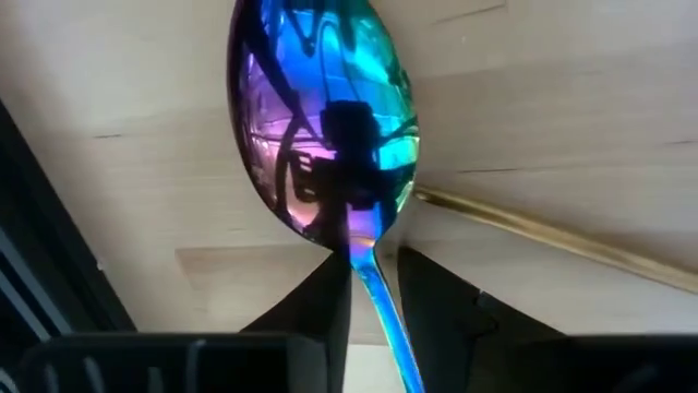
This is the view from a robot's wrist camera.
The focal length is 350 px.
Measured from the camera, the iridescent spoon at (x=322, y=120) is 3.1 inches away.
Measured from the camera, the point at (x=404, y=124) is 3.1 inches away.
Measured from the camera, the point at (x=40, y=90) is 4.2 inches away.
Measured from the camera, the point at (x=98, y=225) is 5.0 inches away.
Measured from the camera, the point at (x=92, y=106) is 4.2 inches away.
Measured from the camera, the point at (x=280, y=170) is 3.4 inches away.
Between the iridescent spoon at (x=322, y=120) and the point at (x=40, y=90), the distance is 3.7 inches.
